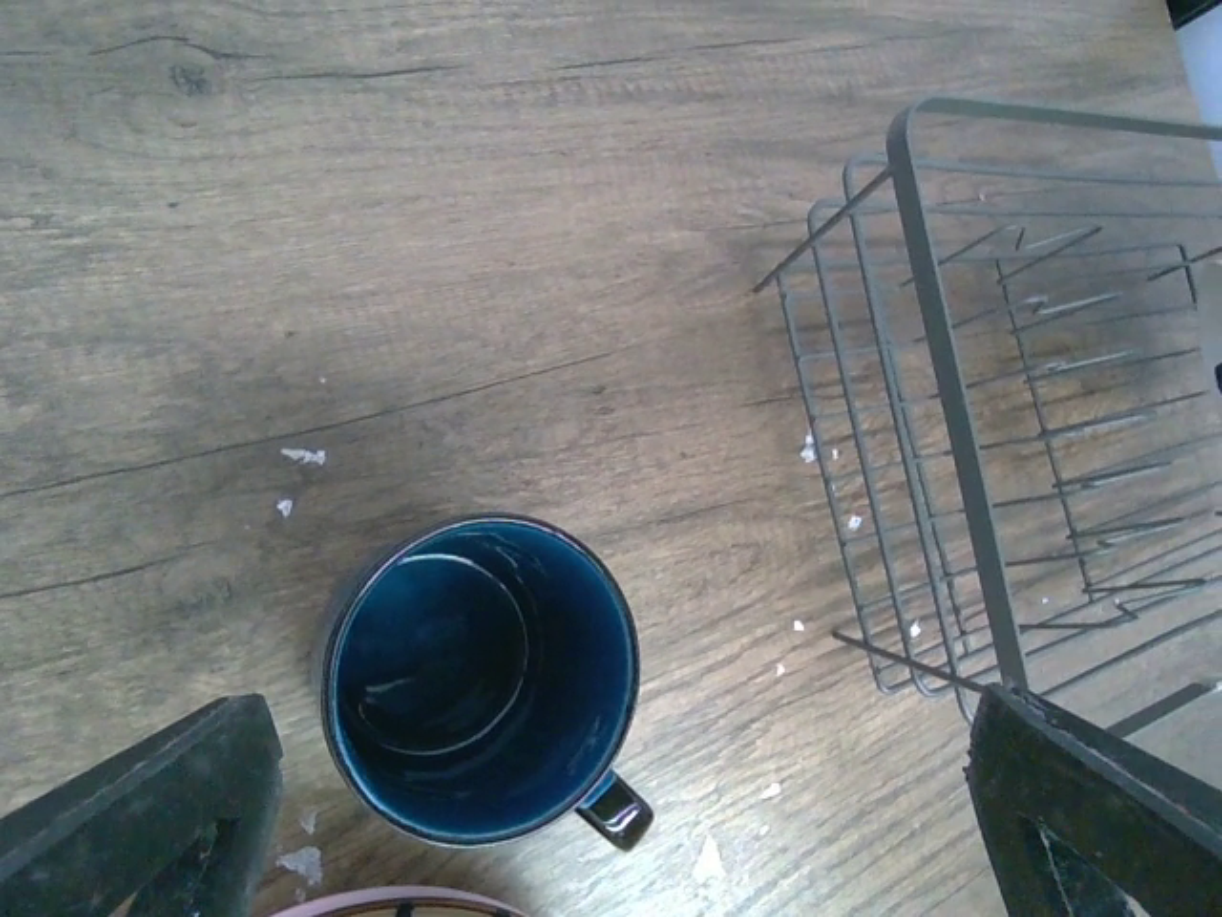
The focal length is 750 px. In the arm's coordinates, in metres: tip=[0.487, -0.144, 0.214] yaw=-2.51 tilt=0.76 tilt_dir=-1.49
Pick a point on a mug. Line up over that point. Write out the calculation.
Mug: at (478, 677)
Spot straight below the gripper: (385, 658)
Gap right in the picture ~ 0.034 m
Gap up in the picture ~ -0.008 m
Picture right, in the arm's axes = (cos(yaw), sin(yaw)) = (cos(-2.51), sin(-2.51)) = (-0.807, -0.590)
Picture up, in the arm's axes = (-sin(yaw), cos(yaw)) = (0.590, -0.807)
Move = gap right * picture right + gap up * picture up = 0.034 * (-0.807, -0.590) + (-0.008) * (0.590, -0.807) = (-0.032, -0.014) m
Target = tip + move = (0.487, -0.144) + (-0.032, -0.014) = (0.455, -0.158) m
Distance to move = sqrt((-0.032)**2 + (-0.014)**2) = 0.035 m
Lined up to begin with (within 0.02 m)? 0.035 >= 0.02, so no
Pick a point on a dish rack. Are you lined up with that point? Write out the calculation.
Dish rack: at (999, 310)
Spot straight below the gripper: (385, 658)
Gap right in the picture ~ 0.354 m
Gap up in the picture ~ 0.192 m
Picture right, in the arm's axes = (cos(yaw), sin(yaw)) = (cos(-2.51), sin(-2.51)) = (-0.807, -0.590)
Picture up, in the arm's axes = (-sin(yaw), cos(yaw)) = (0.590, -0.807)
Move = gap right * picture right + gap up * picture up = 0.354 * (-0.807, -0.590) + 0.192 * (0.590, -0.807) = (-0.172, -0.364) m
Target = tip + move = (0.487, -0.144) + (-0.172, -0.364) = (0.315, -0.508) m
Distance to move = sqrt((-0.172)**2 + (-0.364)**2) = 0.403 m
Lined up (within 0.02 m)? 0.403 >= 0.02, so no
